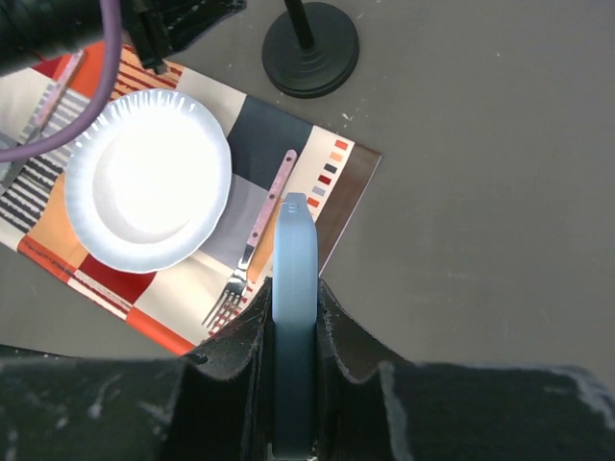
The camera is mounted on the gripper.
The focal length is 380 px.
Along the camera's viewing axis, the spot at (7, 172) is 502 mm out.
Along the camera's viewing axis, the spot at (492, 292) is 371 mm out.
Along the camera's viewing axis, the spot at (195, 268) is 432 mm out.
Along the camera's viewing axis, the spot at (431, 174) is 395 mm out.
Along the camera's viewing axis, the spot at (72, 77) is 497 mm out.
